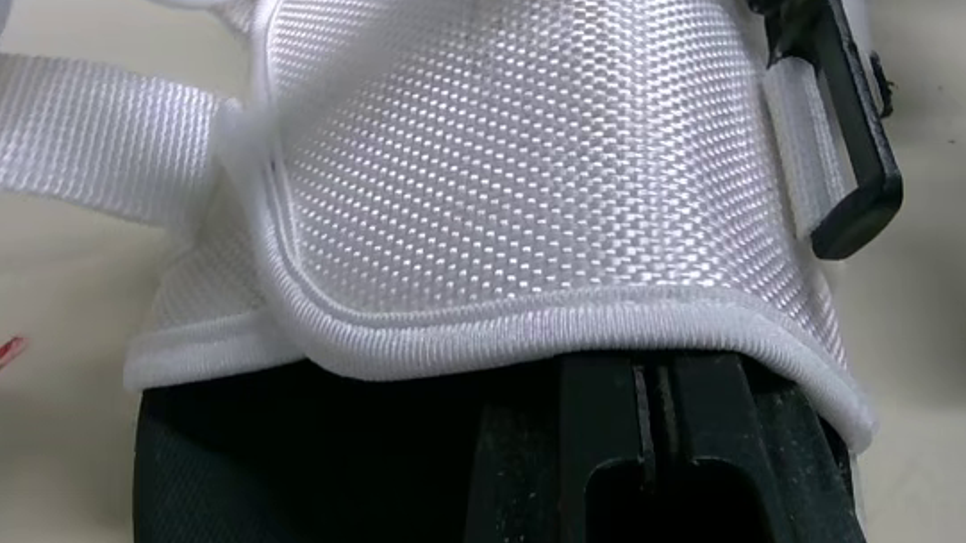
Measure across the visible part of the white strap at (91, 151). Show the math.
Physical size ≈ 2.1 cm
Edges: (78, 204), (112, 67)
Apparent size = √((112 - 78)² + (204 - 67)²) = 141 px
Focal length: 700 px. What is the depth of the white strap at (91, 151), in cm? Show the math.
Depth = focal length × physical size / apparent size = 700 × 2.1 / 141 = 10.4 cm
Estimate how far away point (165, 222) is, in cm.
10.5
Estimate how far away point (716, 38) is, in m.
0.089
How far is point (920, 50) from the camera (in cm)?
17.7
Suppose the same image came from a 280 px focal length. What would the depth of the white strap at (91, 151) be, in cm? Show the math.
Depth = focal length × physical size / apparent size = 280 × 2.1 / 141 = 4.2 cm
